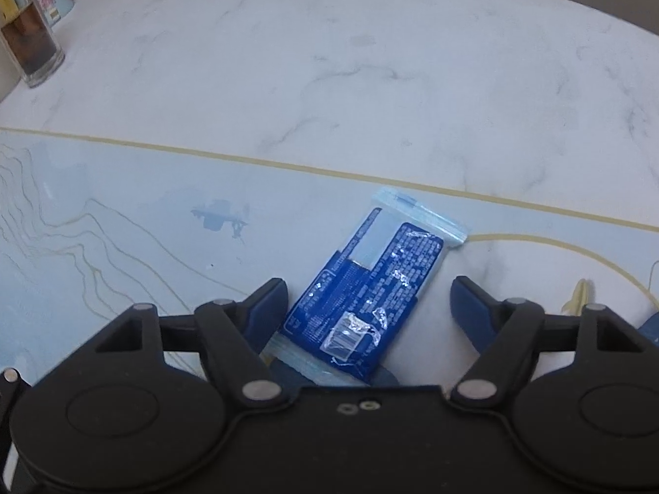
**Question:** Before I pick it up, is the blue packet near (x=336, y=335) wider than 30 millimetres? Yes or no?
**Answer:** Yes

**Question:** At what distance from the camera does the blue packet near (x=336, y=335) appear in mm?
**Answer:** 140 millimetres

